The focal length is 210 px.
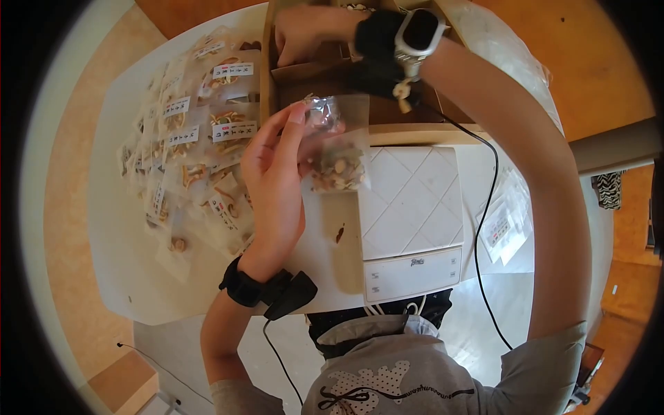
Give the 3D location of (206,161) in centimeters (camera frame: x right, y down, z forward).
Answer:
(-15.1, -4.9, 19.3)

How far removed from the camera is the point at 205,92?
0.182 m

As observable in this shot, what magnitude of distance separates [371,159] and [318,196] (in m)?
0.075

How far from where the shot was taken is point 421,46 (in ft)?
0.312

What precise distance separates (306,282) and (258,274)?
0.059 metres

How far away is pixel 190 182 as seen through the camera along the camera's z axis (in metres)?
0.199

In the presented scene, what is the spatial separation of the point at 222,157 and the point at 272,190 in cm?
9.9

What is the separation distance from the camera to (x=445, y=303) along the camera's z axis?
427 millimetres

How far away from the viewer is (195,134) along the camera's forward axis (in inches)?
7.16

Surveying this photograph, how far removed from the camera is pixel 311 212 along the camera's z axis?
24.9cm

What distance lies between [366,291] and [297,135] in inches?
7.04

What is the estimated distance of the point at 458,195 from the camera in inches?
9.10

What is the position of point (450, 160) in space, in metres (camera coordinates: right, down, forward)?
(0.129, -0.056, 0.232)

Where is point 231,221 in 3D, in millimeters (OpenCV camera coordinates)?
(-127, 17, 214)

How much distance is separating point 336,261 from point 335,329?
0.218m

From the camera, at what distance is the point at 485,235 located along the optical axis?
26.1 cm

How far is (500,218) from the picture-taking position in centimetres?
26.2
